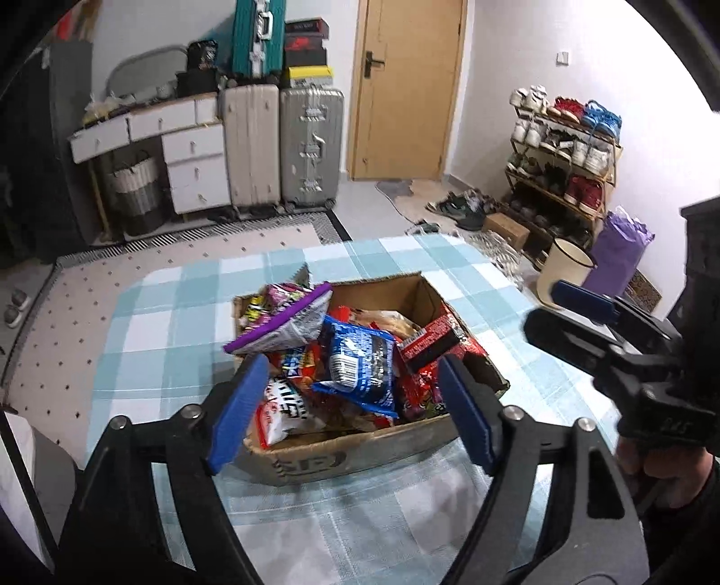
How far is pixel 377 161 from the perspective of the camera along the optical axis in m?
2.11

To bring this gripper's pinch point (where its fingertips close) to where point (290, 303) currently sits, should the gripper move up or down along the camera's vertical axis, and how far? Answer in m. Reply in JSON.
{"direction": "up", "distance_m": 0.020}

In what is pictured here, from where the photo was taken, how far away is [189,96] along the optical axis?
1007mm

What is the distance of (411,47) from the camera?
1.52 m

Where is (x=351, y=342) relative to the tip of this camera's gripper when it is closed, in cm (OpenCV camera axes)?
(-0.1, 0.7, 6.3)

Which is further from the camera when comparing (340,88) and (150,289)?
(340,88)

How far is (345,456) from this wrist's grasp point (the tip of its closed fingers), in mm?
79

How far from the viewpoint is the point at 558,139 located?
1035 millimetres

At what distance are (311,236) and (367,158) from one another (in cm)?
106.9

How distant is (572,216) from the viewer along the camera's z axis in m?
1.21

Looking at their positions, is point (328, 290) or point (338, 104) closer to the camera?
point (328, 290)

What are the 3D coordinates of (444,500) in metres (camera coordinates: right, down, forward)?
(0.086, 0.203, 0.189)

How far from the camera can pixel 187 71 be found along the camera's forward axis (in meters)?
0.91

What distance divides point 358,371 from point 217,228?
148.6 cm

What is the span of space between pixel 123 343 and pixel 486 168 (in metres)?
2.39

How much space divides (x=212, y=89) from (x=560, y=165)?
6.481ft

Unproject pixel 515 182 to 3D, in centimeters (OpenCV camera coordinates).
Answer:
(112.9, -69.4, 160.1)

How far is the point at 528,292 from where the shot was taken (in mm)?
1188

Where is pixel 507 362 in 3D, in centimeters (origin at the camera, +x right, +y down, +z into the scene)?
(20.9, 10.7, 32.1)

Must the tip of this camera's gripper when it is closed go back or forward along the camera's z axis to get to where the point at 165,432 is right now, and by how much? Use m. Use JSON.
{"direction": "back", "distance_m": 0.072}

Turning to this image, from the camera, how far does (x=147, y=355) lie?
27.9 cm

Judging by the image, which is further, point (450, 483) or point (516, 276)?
point (516, 276)

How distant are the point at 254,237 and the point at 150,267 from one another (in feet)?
1.88

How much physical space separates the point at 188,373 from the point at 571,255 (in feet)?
4.90

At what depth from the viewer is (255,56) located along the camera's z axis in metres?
0.99

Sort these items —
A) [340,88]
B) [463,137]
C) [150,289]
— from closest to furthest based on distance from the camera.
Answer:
[150,289] < [340,88] < [463,137]

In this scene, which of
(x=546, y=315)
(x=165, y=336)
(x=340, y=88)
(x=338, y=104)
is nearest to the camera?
(x=546, y=315)
